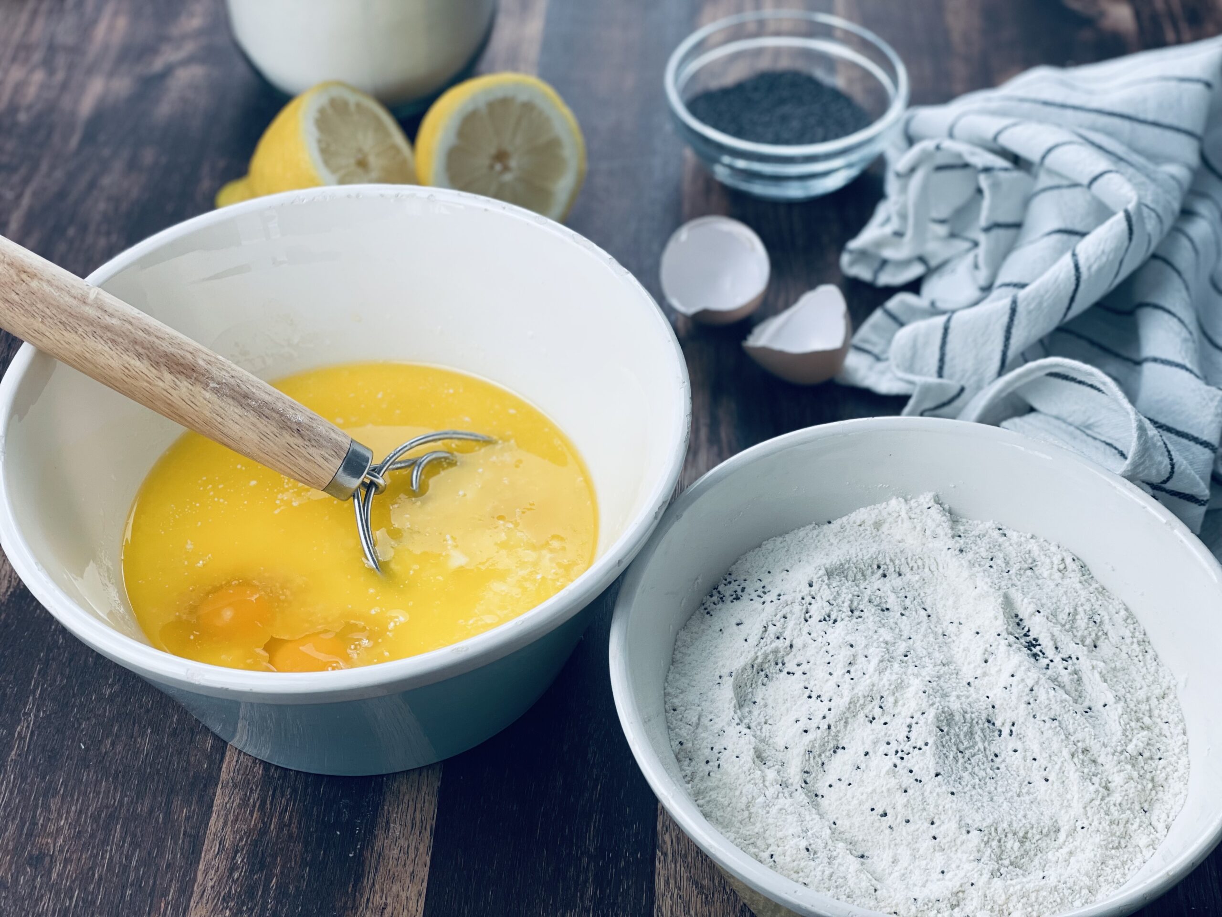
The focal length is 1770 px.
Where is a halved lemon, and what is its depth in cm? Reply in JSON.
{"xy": [326, 145], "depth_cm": 69.1}
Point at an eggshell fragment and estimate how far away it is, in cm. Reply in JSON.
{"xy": [804, 337], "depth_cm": 68.5}
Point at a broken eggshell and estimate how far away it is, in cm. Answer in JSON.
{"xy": [715, 271], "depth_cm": 71.3}
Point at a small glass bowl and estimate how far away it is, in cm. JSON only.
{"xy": [802, 54], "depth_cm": 81.1}
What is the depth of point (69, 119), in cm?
77.7
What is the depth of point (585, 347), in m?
0.617
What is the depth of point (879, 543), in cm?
59.0
